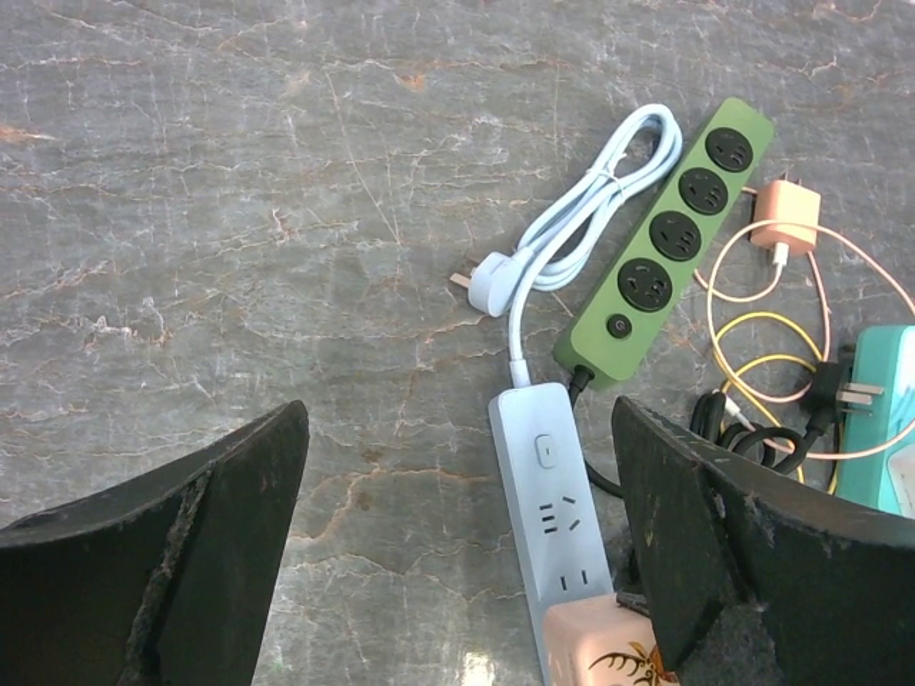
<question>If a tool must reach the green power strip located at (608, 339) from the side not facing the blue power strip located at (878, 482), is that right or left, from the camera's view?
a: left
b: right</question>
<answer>a</answer>
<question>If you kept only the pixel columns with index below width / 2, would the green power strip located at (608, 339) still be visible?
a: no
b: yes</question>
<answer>a</answer>
